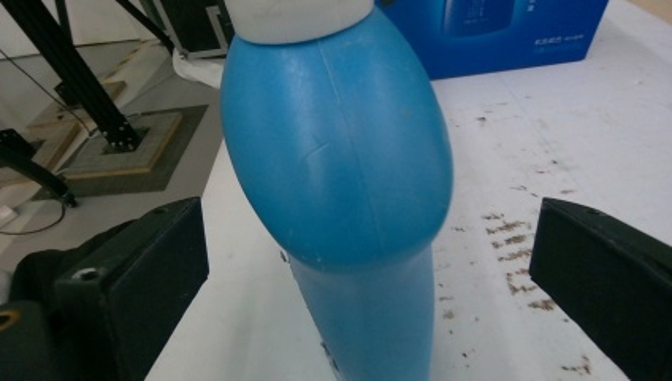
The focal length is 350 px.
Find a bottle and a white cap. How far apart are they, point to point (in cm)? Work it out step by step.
Bottle: pixel (335, 126), depth ≈ 6.7 cm
White cap: pixel (271, 21), depth ≈ 6.6 cm
Offset across the image ≈ 2.3 cm
Depth offset = 6.7 − 6.6 = 0.1 cm
Total distance = √(offset across the image² + depth offset²) = √(2.3² + 0.1²) = 2.3 cm
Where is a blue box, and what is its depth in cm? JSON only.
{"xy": [469, 35], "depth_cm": 33.9}
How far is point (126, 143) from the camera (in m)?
1.541
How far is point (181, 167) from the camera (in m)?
1.436
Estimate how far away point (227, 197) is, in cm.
29.6
